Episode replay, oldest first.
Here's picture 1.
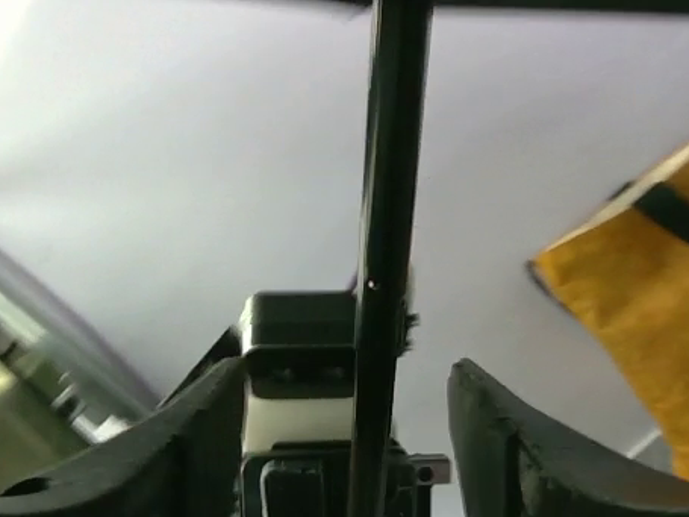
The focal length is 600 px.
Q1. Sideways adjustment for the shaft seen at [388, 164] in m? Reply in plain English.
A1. 0.008 meters right, more or less.

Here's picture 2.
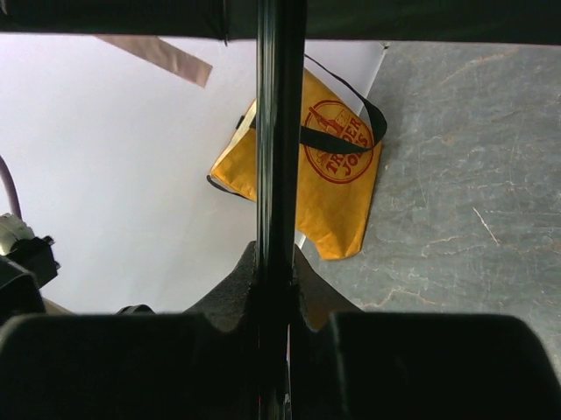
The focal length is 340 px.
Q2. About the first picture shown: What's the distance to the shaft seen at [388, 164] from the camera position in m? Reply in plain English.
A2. About 0.106 meters.

